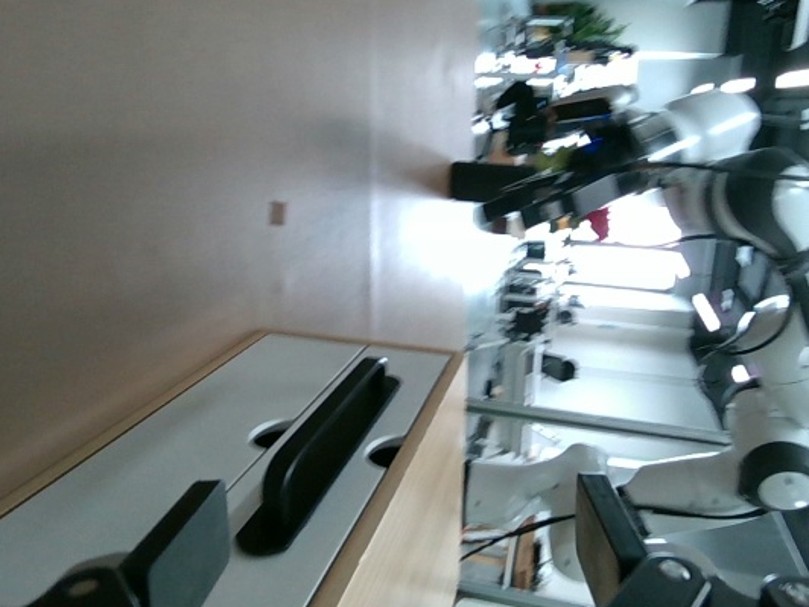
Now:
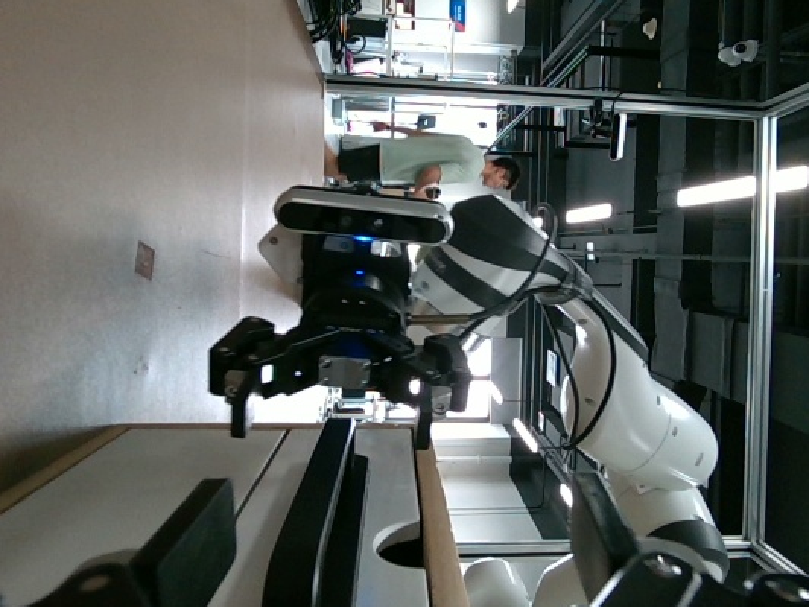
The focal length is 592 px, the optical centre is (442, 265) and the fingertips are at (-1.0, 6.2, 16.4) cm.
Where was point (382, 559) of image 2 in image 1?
[367, 459]
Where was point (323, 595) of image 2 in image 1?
[295, 485]
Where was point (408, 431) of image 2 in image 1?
[449, 355]
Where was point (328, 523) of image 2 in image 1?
[315, 438]
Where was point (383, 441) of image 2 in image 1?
[425, 364]
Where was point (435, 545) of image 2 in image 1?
[400, 457]
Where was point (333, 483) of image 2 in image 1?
[336, 407]
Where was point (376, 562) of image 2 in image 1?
[359, 461]
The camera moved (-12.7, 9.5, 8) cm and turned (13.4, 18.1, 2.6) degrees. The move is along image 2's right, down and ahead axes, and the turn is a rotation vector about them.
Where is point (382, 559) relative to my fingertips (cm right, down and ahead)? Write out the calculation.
Same point in image 1: (367, 459)
Lens distortion: small
Corrected for the turn = (367, 459) rotated by (-13.4, -18.1, -2.6) degrees = (153, 669)
Disparity in x = 153 - 382 = -229 px
Pixels from centre = 153 - 442 = -289 px
Depth = (focal length * move right - pixels from centre * move ahead) / disparity = (592 * (-12.7) - (-289) * 8) / (-229) = (-7518.4 - (-2312)) / (-229) = -5206.4 / (-229) = 22.7 cm
Right of the camera = (x - centre x) * depth / focal length = (382 - 442) * 22.7 / 592 = -2.3 cm
Down from the camera = (y - centre y) * depth / focal length = (559 - 265) * 22.7 / 592 = 11.3 cm
From the fingertips = (right, down, depth) - fingertips = (-2.3, 11.3, 22.7) - (-1.0, 6.2, 16.4) = (-1.3, 5.1, 6.3) cm
Between the fingers? no
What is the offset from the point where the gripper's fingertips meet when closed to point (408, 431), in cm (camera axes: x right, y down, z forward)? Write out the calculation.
Same point in image 1: (449, 355)
Lens distortion: small
Corrected for the turn = (449, 355) rotated by (-13.4, -18.1, -2.6) degrees = (257, 518)
Disparity in x = 257 - 408 = -151 px
Pixels from centre = 257 - 442 = -185 px
Depth = (focal length * move right - pixels from centre * move ahead) / disparity = (592 * (-12.7) - (-185) * 8) / (-151) = (-7518.4 - (-1480)) / (-151) = -6038.4 / (-151) = 40.0 cm
Right of the camera = (x - centre x) * depth / focal length = (408 - 442) * 40.0 / 592 = -2.3 cm
Down from the camera = (y - centre y) * depth / focal length = (431 - 265) * 40.0 / 592 = 11.2 cm
From the fingertips = (right, down, depth) - fingertips = (-2.3, 11.2, 40.0) - (-1.0, 6.2, 16.4) = (-1.3, 5.0, 23.6) cm
Between the fingers? no
